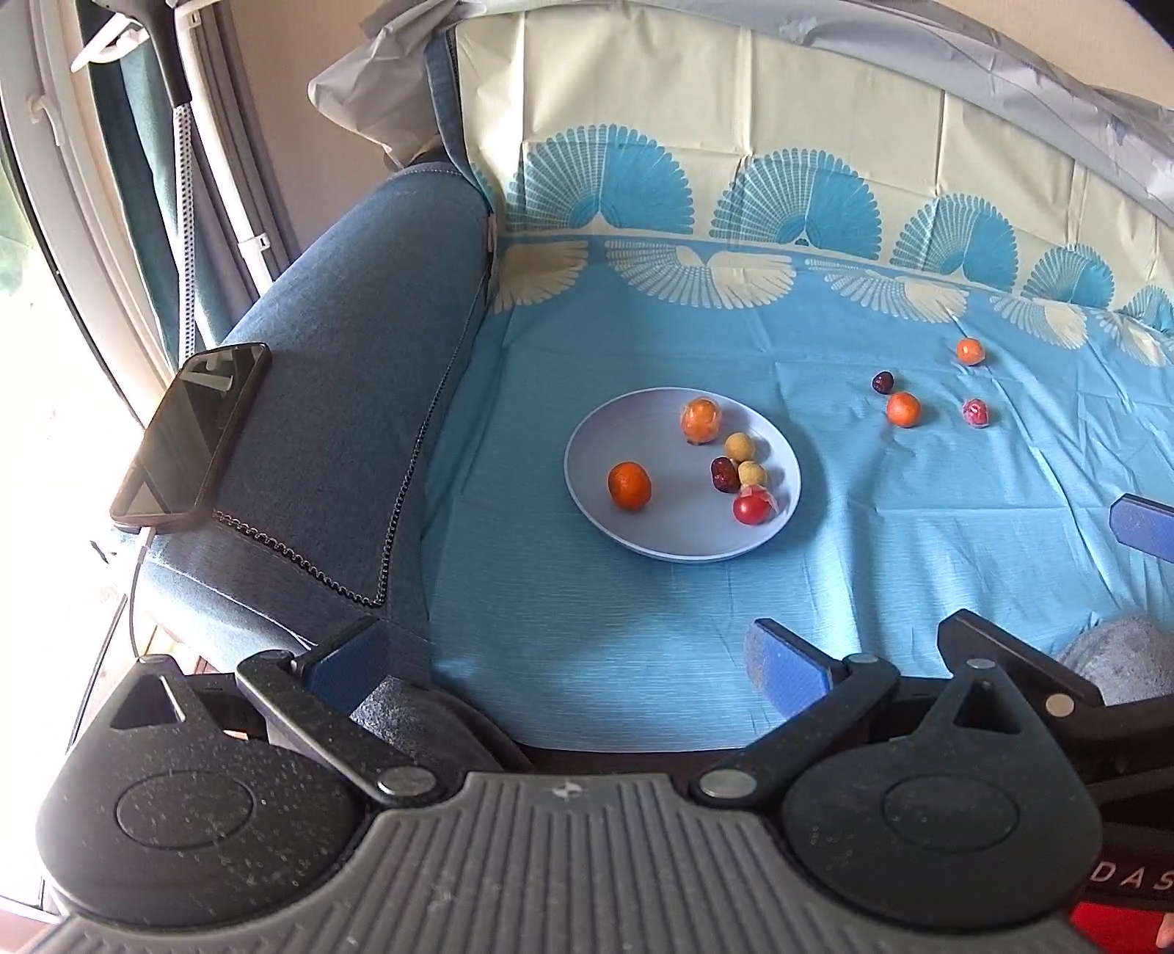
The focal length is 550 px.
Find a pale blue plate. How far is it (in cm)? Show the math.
Position in the image: (631, 440)
Opposite edges: (564, 461), (801, 489)
Size in the image = √((801 - 564)² + (489 - 461)²) = 239 px
Physical size ≈ 19.0 cm
Distance from the camera = focal length × physical size / size in the image = 550 × 19.0 / 239 = 43.7 cm
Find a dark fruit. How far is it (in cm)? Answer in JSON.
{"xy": [883, 382], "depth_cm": 49.8}
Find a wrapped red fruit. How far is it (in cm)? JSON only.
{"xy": [976, 413], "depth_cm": 45.1}
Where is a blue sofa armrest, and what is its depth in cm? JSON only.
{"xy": [352, 411], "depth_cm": 35.5}
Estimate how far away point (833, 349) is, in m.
0.556
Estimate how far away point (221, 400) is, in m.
0.295
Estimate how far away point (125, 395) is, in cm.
78.8
